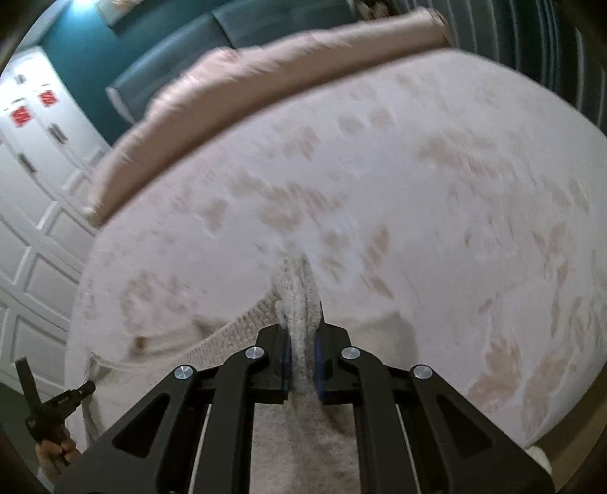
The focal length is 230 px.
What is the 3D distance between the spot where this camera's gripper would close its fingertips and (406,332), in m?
0.10

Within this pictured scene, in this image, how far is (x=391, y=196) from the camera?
10.14 inches

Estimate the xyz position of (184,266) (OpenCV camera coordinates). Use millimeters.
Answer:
(-184, 27, 321)

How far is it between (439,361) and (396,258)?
0.11 m

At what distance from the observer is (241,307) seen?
245 mm

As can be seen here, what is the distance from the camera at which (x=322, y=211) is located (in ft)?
0.93

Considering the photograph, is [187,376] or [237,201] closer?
[187,376]

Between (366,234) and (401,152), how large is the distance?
14.8 centimetres

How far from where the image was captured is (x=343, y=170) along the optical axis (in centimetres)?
31.2

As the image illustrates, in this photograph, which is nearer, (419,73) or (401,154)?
(401,154)

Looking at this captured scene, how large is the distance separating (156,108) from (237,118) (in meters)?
0.31

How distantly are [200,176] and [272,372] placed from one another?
0.51m

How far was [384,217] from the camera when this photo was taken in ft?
0.81

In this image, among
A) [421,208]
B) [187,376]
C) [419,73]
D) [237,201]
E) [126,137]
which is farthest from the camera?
[126,137]

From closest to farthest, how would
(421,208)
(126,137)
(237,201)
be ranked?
(421,208)
(237,201)
(126,137)

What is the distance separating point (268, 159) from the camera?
1.319 feet

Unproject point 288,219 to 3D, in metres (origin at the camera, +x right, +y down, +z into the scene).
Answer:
(-0.022, -0.038, 0.297)

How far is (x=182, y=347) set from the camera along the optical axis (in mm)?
241

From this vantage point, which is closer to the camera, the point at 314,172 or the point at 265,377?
the point at 265,377

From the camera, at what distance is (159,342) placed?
259 mm

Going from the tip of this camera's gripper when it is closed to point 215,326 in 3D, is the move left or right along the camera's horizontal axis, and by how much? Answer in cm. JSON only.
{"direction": "left", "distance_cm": 10.3}

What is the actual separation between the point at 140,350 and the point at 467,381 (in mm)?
408

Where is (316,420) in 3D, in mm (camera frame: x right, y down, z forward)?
(7, 100, 110)

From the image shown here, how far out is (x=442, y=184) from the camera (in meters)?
0.24

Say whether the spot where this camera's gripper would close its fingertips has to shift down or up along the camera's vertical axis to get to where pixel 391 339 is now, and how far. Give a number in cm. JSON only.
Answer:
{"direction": "down", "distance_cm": 4.0}

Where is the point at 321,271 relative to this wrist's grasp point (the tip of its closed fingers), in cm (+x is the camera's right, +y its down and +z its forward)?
(1.5, -1.4, 11.1)

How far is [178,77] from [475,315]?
5.285 ft
